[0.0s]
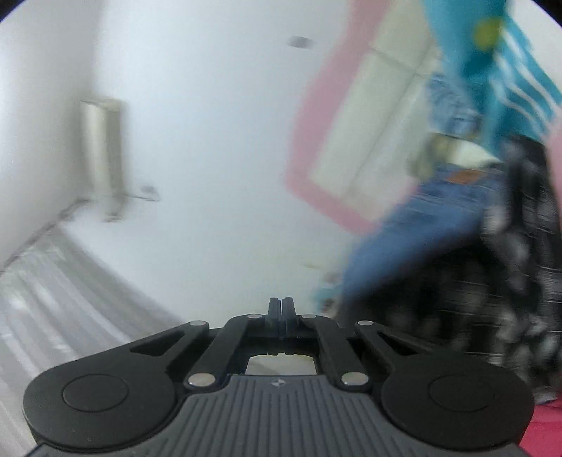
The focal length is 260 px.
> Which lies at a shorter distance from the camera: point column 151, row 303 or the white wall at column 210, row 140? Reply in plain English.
Closer: the white wall at column 210, row 140
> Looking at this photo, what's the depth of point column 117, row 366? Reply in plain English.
58 mm, roughly.
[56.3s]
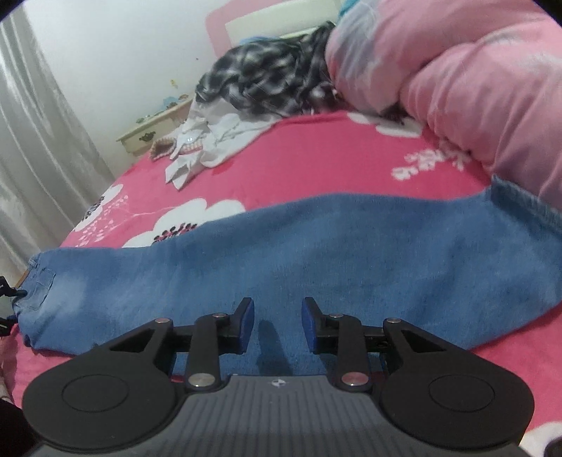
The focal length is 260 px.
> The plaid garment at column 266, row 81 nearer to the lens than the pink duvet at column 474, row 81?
No
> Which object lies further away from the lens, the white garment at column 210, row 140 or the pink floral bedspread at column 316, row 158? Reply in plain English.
The white garment is deeper.
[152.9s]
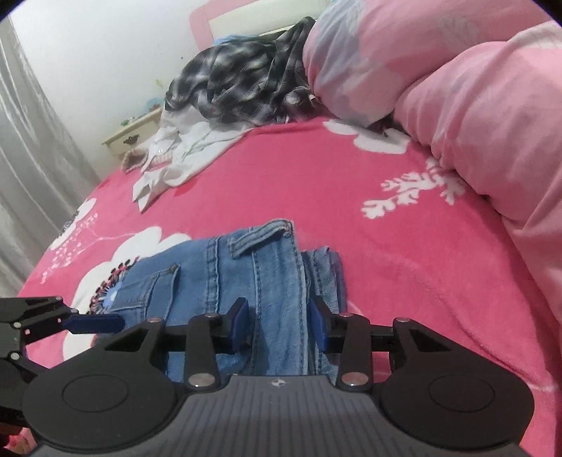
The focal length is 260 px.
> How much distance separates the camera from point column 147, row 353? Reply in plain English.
Close to 64 mm.
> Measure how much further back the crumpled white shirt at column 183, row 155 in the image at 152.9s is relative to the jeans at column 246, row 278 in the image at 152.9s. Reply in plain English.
Close to 355 mm.
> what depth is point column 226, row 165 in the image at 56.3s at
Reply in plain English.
I'd say 485 mm.
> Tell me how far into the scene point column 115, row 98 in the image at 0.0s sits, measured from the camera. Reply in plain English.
1387 mm from the camera.
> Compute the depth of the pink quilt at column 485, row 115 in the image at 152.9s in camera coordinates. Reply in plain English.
It's about 117 mm away.
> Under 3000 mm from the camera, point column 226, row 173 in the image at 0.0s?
Yes
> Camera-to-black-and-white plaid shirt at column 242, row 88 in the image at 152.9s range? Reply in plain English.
Somewhere near 505 mm.
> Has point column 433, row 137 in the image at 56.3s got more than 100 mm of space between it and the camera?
Yes
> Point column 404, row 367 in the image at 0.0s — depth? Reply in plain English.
61 mm, roughly.
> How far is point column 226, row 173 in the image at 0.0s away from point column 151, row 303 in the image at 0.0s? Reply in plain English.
Roughly 927 mm.
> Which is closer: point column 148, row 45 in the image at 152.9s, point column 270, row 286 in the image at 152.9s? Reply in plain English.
The nearer one is point column 270, row 286 in the image at 152.9s.
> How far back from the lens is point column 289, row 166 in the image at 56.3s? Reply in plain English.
Around 386 mm.
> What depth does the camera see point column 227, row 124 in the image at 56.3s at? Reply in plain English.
604 mm.
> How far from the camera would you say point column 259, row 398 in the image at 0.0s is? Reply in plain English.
Maybe 54 mm.
